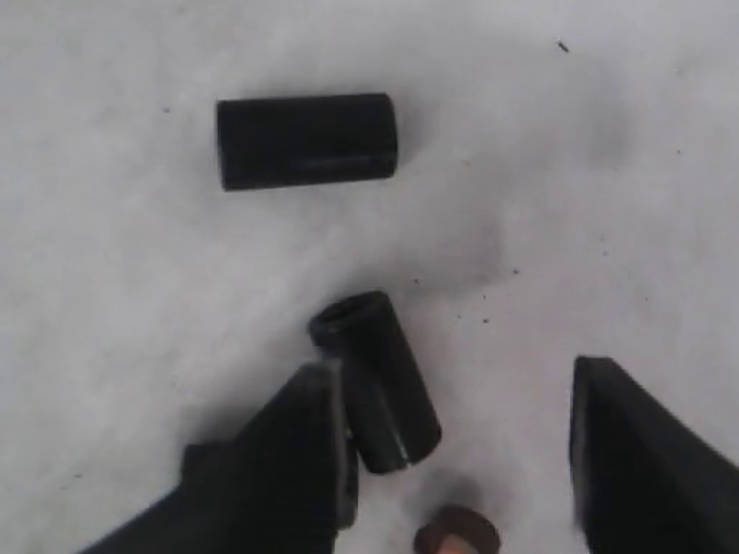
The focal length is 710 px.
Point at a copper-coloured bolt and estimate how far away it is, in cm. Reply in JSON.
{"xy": [456, 546], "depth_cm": 16.4}
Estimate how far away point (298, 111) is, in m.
0.15
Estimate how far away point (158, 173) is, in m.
0.15
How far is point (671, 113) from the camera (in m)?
0.19
